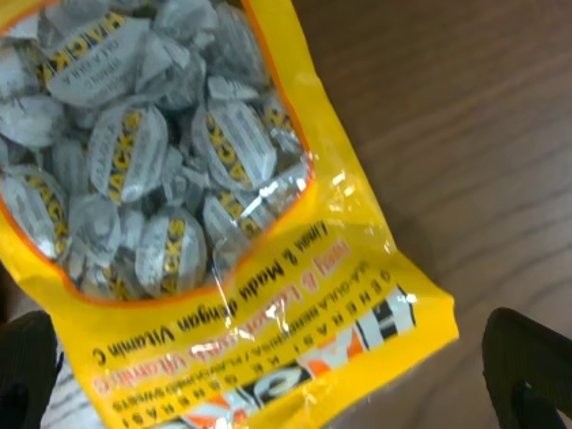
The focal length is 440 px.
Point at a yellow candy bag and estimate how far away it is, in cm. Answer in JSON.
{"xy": [99, 94], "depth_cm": 10.9}
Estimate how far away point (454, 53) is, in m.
0.142
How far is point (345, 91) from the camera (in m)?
0.140
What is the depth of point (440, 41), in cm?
14.1
